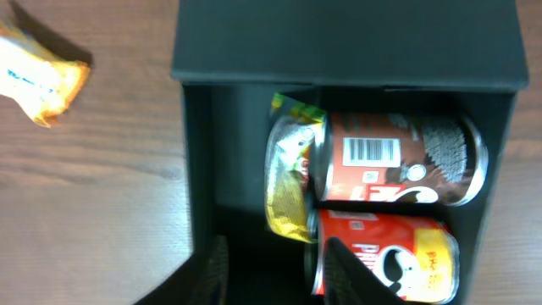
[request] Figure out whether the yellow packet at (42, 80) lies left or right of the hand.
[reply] Left, as far as I can tell.
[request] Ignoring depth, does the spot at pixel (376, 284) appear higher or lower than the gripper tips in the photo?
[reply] In the photo, the spot at pixel (376, 284) appears lower than the gripper tips.
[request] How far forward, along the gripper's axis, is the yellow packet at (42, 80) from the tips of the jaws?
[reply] 0.142 m from the fingertips.
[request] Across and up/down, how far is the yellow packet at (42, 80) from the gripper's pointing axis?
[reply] You'd move 0.177 m left and 0.030 m up.
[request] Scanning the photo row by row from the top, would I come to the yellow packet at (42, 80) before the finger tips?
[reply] Yes.
